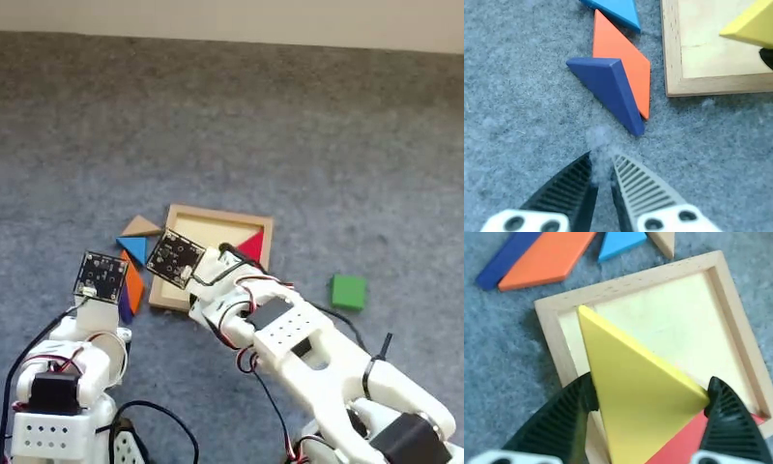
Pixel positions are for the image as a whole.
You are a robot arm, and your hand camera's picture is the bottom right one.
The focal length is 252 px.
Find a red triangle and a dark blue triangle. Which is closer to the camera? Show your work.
Red triangle: pixel (682, 448), depth: about 14.1 cm
Dark blue triangle: pixel (514, 245), depth: about 11.9 cm
Depths: 11.9 < 14.1
Answer: dark blue triangle
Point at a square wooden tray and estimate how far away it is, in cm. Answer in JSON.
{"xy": [632, 279], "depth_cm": 14.8}
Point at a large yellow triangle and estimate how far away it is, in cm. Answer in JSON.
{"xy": [632, 392], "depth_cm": 10.6}
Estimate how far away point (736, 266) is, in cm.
18.0
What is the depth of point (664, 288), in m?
0.158
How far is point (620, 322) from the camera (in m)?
0.149
